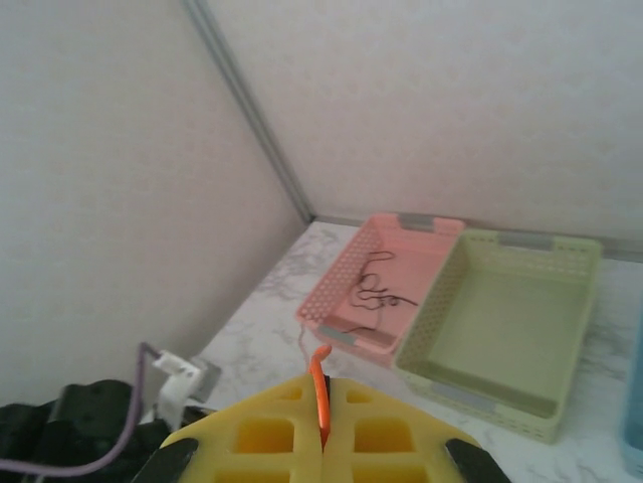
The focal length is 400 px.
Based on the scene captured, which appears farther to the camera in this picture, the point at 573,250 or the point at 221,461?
the point at 573,250

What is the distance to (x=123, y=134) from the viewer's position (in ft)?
2.449

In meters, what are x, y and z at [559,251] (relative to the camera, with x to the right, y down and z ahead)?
(0.364, 0.010, 0.603)

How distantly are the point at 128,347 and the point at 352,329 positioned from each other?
463 mm

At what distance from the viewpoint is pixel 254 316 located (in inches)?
34.80

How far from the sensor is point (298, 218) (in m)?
1.124

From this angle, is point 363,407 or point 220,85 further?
point 220,85

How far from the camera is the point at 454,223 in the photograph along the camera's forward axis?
0.718 metres

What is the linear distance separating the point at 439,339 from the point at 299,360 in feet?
0.845

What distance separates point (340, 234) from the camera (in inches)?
38.59

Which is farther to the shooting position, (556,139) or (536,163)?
(536,163)

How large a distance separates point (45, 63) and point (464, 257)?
30.43 inches

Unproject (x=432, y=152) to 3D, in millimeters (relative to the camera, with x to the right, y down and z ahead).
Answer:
(203, -169, 725)

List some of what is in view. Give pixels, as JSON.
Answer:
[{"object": "orange cable", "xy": [317, 364]}]

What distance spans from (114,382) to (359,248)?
539 millimetres

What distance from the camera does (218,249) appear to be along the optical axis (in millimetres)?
942

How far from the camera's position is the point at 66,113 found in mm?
671

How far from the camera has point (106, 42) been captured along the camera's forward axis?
70.4 centimetres
